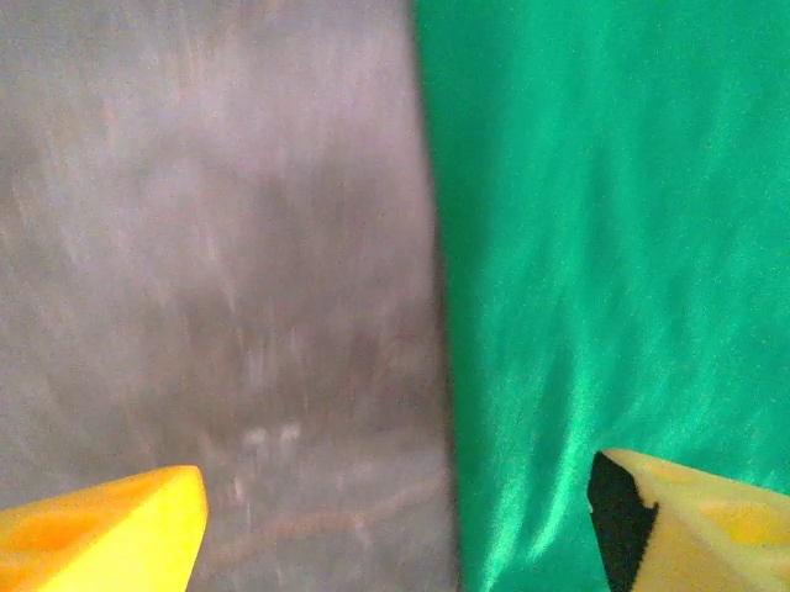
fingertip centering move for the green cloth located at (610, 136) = 5 centimetres to the right and 6 centimetres up
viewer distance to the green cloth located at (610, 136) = 11 centimetres
